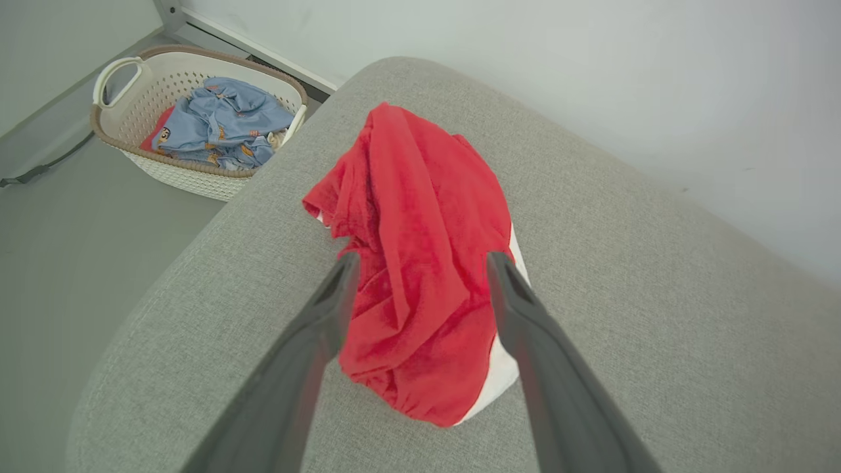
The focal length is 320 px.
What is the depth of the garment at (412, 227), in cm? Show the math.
Actual span ≈ 21.2 cm
Opposite edges: (383, 102), (458, 424)
Span in pixels = √((458 - 383)² + (424 - 102)²) = 331 px
Distance from the camera = focal length · actual span / span in pixels = 320 · 21.2 / 331 = 20.5 cm
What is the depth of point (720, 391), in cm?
24.8
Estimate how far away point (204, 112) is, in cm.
54.2
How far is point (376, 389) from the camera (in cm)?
18.9
